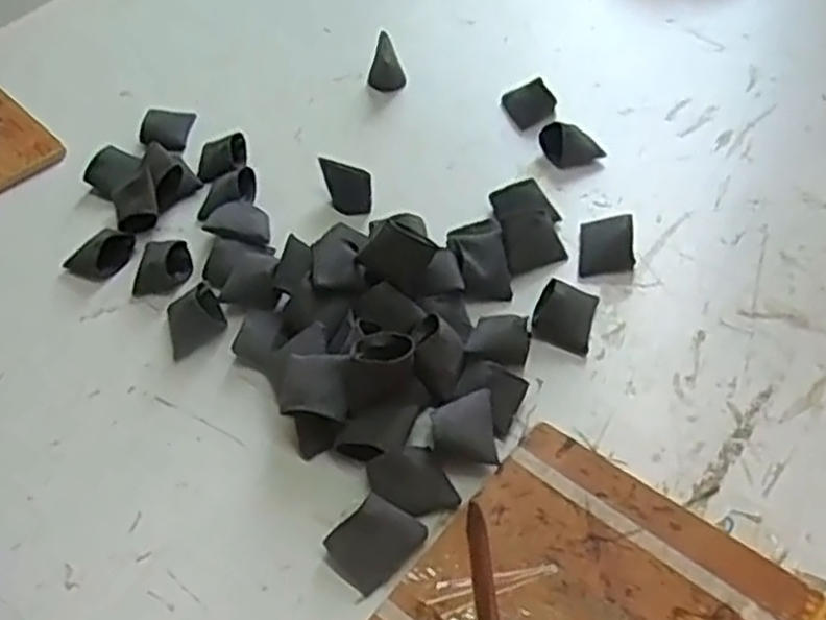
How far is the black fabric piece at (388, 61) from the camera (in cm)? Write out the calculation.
Opposite edges: (386, 31), (371, 87)
Actual span: about 4.8 cm
Span in the image = sqrt((386 - 371)^2 + (87 - 31)^2) = 58 px
Focal length: about 830 px
Depth = focal length * actual span / span in the image = 830 * 4.8 / 58 = 68.7 cm
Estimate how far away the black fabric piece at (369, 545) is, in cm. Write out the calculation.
Opposite edges: (340, 576), (404, 512)
Actual span: about 4.7 cm
Span in the image = sqrt((404 - 340)^2 + (576 - 512)^2) = 91 px
Depth = focal length * actual span / span in the image = 830 * 4.7 / 91 = 42.9 cm
